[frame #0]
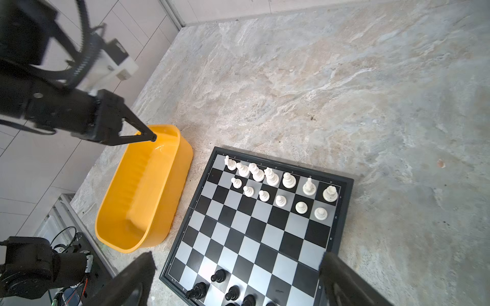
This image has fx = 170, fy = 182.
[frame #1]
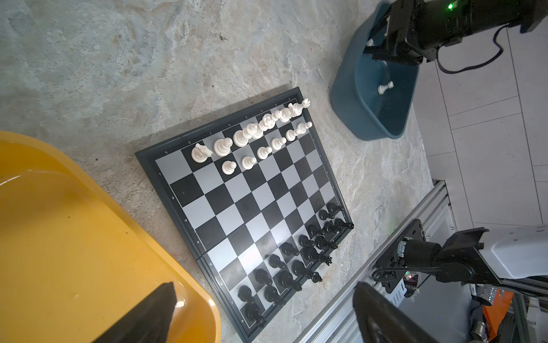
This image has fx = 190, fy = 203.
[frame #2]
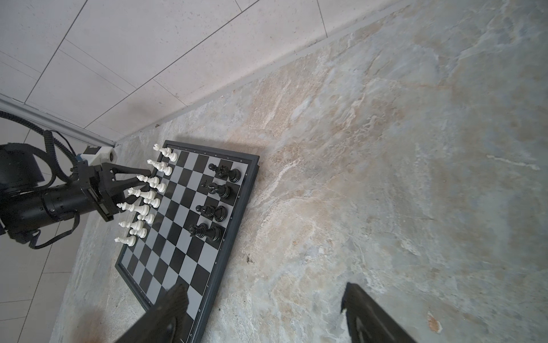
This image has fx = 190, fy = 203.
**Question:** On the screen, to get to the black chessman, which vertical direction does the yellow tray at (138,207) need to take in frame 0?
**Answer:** Down

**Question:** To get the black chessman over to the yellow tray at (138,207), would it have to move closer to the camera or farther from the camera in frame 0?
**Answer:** Farther

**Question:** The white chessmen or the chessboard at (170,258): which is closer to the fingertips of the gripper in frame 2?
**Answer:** The chessboard

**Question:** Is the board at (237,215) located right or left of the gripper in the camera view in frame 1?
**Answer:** Left

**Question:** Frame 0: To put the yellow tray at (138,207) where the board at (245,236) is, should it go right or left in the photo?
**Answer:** Right

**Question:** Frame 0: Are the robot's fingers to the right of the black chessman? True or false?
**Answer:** True

